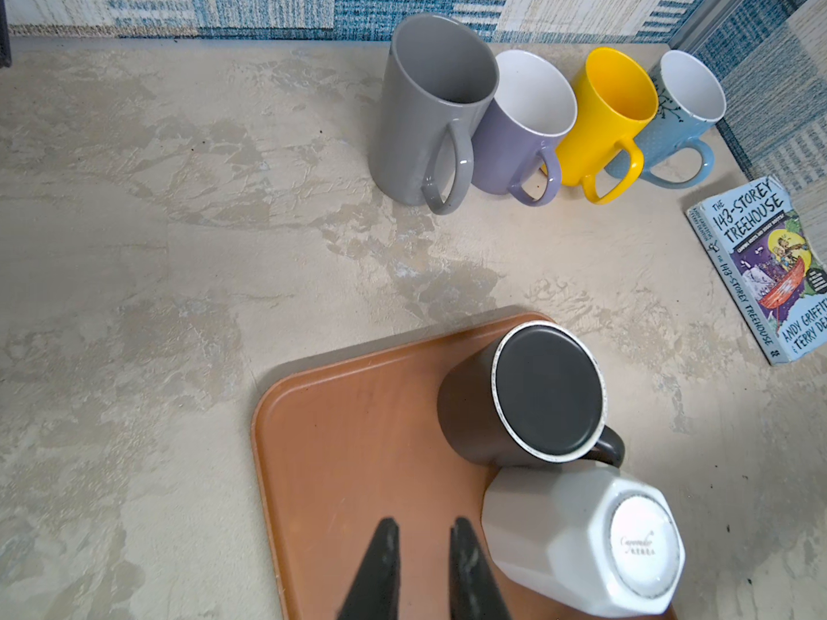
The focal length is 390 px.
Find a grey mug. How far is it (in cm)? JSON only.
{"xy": [441, 66], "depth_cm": 30.7}
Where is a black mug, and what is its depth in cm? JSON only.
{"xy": [521, 408], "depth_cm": 22.3}
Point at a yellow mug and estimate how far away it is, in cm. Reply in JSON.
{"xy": [613, 85], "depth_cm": 38.2}
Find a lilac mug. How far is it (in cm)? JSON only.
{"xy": [506, 145], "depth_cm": 33.3}
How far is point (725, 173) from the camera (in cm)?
53.5
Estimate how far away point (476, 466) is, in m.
0.30
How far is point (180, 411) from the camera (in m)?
0.26
